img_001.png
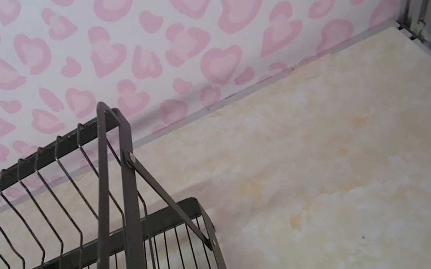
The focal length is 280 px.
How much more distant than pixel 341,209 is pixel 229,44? 13.8 centimetres
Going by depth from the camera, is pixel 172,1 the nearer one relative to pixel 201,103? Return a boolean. true
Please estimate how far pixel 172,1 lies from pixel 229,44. 12.0 centimetres
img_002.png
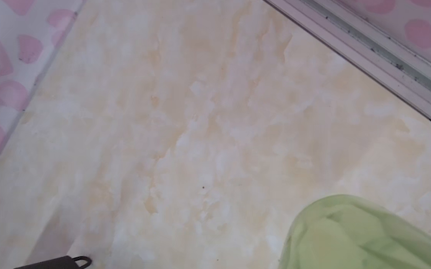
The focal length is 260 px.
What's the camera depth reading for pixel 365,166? 20.6 centimetres
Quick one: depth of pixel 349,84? 22.5 centimetres
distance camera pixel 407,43 24.9 centimetres
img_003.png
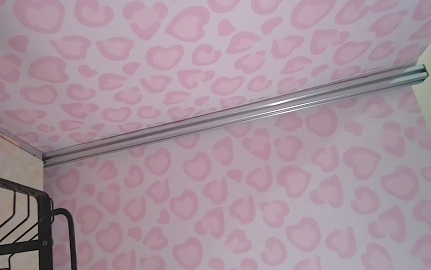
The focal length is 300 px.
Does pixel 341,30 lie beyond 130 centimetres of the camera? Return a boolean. false
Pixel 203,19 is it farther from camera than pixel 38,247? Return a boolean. true
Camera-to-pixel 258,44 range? 62.2 centimetres
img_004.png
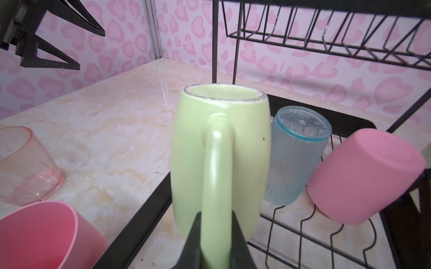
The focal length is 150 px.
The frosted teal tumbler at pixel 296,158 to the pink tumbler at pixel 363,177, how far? 7.3 centimetres
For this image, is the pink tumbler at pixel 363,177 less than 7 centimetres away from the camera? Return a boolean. false
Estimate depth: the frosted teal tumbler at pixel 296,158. 16.5 centimetres
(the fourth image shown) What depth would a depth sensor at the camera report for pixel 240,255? 6.1 centimetres
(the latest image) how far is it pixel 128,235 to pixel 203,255 13.6 centimetres
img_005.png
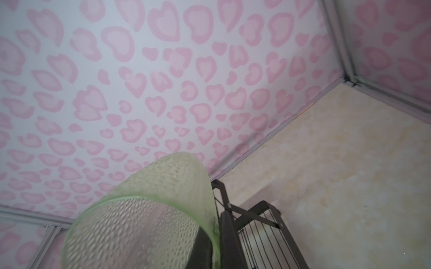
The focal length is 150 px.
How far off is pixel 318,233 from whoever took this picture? 33.4 centimetres
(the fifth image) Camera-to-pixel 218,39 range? 37.9 centimetres
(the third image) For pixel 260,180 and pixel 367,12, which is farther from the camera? pixel 260,180
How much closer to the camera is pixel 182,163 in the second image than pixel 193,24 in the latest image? 5.8 centimetres
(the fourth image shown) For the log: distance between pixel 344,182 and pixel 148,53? 86.4 centimetres
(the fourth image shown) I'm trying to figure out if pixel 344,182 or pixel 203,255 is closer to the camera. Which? pixel 203,255
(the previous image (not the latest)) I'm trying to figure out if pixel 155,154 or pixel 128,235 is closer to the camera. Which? pixel 128,235
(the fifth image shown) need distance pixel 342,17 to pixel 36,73 75.9 centimetres
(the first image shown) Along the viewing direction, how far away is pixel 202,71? 53.3 centimetres
